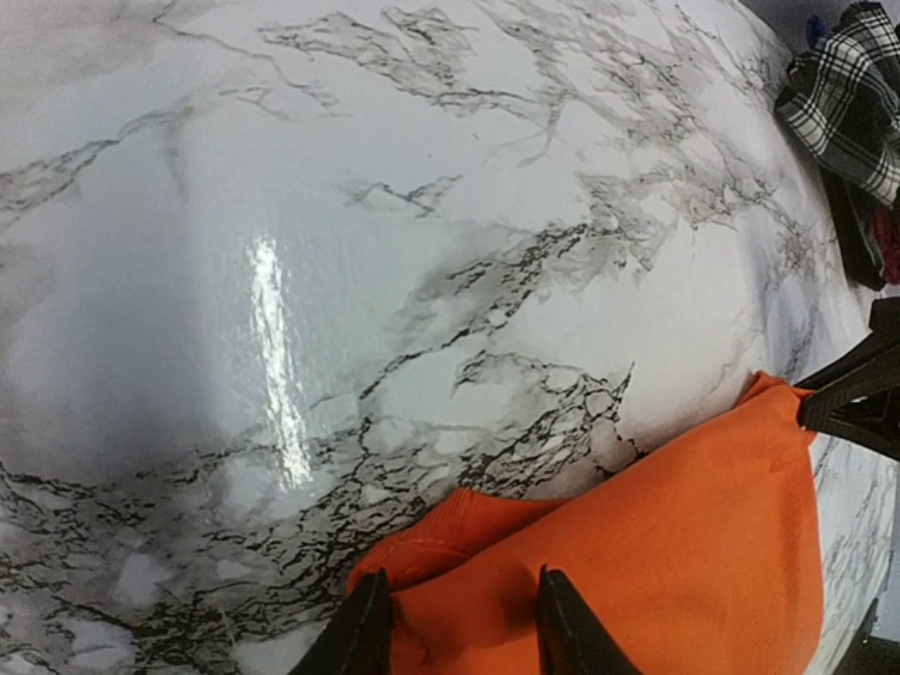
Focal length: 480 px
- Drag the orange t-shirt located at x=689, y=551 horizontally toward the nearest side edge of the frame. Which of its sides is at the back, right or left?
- left
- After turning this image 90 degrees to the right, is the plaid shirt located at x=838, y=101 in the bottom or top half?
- bottom
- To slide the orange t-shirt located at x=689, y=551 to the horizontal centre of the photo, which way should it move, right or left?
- left
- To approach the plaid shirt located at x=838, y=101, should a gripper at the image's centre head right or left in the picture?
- right
